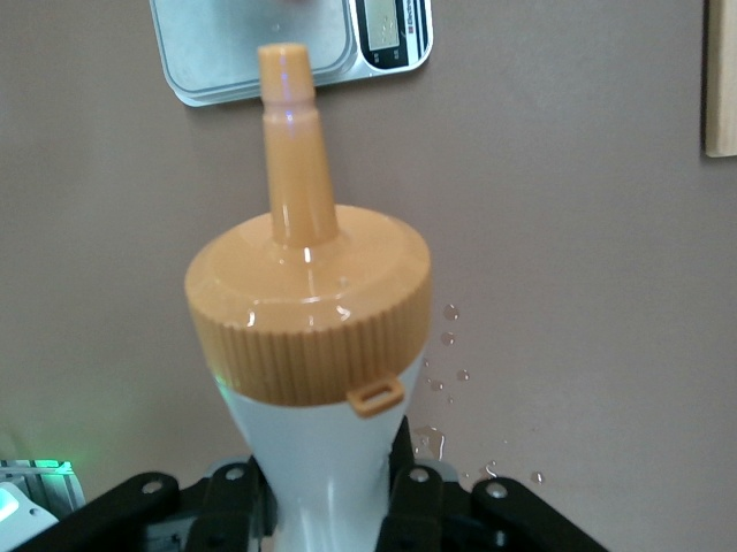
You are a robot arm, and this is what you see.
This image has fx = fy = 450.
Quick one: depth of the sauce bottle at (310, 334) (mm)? 75 mm.
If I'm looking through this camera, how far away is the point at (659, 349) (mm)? 347 mm.
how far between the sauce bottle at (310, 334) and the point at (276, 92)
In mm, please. 293 mm.
